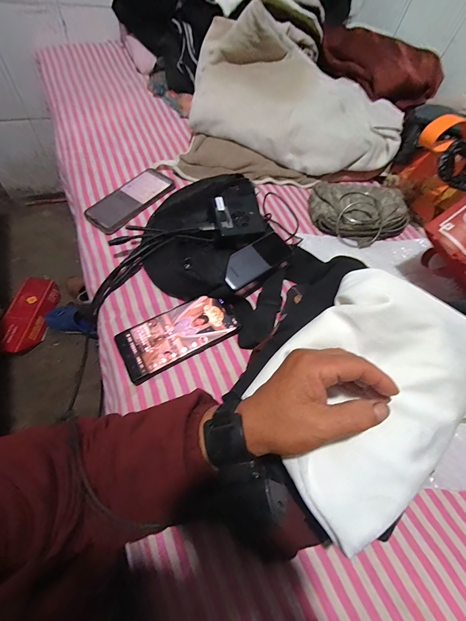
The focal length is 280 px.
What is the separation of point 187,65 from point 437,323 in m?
0.737

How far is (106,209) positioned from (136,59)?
565mm

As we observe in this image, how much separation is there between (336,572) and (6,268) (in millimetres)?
1309

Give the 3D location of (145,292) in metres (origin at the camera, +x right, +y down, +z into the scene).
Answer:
(-0.133, -0.028, 0.423)

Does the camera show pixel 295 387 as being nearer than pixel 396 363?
Yes

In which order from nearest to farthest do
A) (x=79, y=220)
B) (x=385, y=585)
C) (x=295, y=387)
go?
(x=295, y=387)
(x=385, y=585)
(x=79, y=220)

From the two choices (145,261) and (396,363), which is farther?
(145,261)

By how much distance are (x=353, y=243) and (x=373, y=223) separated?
4.7 centimetres

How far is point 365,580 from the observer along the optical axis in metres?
0.279

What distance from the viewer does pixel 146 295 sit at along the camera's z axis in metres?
0.421

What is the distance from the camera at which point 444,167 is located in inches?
17.70

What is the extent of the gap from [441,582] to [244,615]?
20.1 centimetres

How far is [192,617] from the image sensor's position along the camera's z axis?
0.268 metres

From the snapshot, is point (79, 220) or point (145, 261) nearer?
point (145, 261)

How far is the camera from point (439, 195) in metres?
0.510

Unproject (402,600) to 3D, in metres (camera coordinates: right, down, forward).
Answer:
(0.167, 0.284, 0.273)

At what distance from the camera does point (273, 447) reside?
21.9 cm

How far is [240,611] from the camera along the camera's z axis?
0.869 feet

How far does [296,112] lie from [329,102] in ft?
0.357

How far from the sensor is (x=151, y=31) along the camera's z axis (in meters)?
0.710

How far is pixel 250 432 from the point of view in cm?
22.4

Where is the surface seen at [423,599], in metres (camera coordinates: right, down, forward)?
(0.188, 0.284, 0.274)

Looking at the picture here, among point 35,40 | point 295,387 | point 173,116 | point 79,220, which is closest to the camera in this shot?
point 295,387
